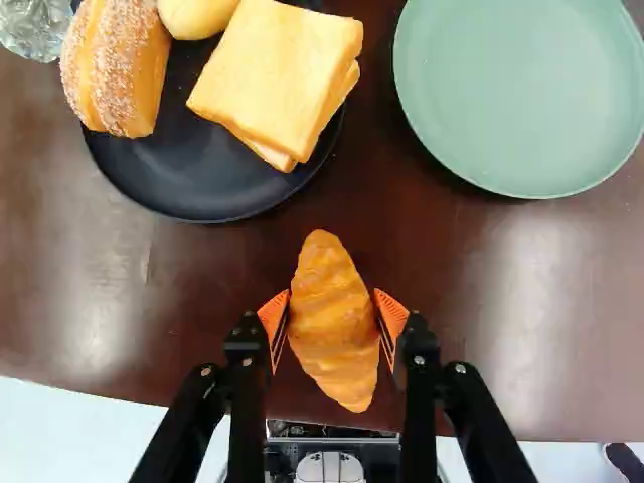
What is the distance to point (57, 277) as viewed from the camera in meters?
0.232

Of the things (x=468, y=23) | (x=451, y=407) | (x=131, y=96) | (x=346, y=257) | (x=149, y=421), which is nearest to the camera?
(x=451, y=407)

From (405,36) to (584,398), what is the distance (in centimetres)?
39.0

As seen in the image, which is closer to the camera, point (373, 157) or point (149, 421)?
point (373, 157)

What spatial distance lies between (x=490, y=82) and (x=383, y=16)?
124 millimetres

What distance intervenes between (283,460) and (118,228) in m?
0.711

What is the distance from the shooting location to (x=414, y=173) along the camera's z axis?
0.232 meters

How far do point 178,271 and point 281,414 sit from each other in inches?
6.69

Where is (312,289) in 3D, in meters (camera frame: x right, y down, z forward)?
(-0.013, 0.025, 0.163)

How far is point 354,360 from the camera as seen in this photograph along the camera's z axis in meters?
0.158

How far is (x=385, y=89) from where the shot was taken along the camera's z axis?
0.764 feet

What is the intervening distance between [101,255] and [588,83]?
50.9 centimetres

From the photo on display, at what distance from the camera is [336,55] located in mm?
181

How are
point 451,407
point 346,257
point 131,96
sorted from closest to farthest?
point 451,407 < point 346,257 < point 131,96

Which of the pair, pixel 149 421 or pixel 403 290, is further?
pixel 149 421

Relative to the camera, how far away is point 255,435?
0.091 meters

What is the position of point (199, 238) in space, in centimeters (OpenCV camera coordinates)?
(-12.8, -1.4, 23.3)

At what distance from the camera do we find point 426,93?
223mm

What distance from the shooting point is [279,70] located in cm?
18.7

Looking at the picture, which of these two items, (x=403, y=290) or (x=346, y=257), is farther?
(x=403, y=290)

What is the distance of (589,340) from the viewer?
0.745 feet

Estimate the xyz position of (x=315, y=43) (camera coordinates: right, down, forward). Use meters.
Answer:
(-0.012, -0.161, 0.182)

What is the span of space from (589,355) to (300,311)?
0.288 metres
